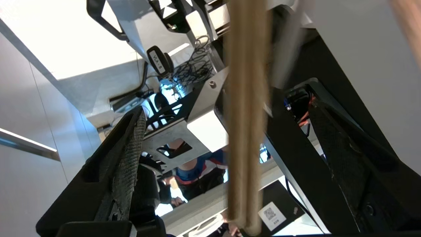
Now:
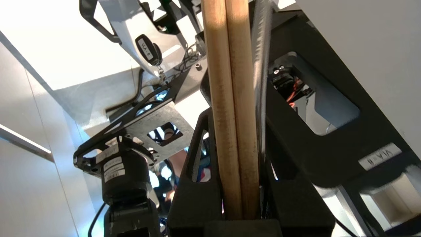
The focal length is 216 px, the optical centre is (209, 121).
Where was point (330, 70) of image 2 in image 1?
[355, 106]
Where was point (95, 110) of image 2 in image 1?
[99, 99]
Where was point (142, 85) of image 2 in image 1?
[147, 76]
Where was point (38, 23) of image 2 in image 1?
[42, 13]
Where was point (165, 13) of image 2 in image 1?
[175, 10]
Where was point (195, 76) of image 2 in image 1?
[209, 96]
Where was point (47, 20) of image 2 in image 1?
[51, 11]
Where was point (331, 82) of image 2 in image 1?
[355, 120]
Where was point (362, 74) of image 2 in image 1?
[407, 158]
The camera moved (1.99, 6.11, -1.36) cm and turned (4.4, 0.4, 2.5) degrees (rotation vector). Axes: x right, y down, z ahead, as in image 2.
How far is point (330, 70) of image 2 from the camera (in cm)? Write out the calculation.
Same point in image 1: (355, 106)
Lens distortion: small
With the camera's turn undone = (355, 106) rotated by (-4.4, -0.4, -2.5) degrees = (352, 116)
Disparity in y = 116 - 70 = 46 px
Pixels from centre = 116 - 121 = -5 px
Depth = (focal length × move down - pixels from centre × move ahead) / disparity = (216 × 6.11 - (-5) × (-1.36)) / 46 = (1319.76 - 6.8) / 46 = 1312.96 / 46 = 28.5 cm
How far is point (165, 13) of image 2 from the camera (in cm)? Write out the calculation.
Same point in image 1: (175, 10)
Lens distortion: small
With the camera's turn undone = (175, 10) rotated by (-4.4, -0.4, -2.5) degrees = (170, 32)
Disparity in y = 32 - 13 = 19 px
Pixels from centre = 32 - 121 = -89 px
Depth = (focal length × move down - pixels from centre × move ahead) / disparity = (216 × 6.11 - (-89) × (-1.36)) / 19 = (1319.76 - 121.04) / 19 = 1198.72 / 19 = 63.1 cm
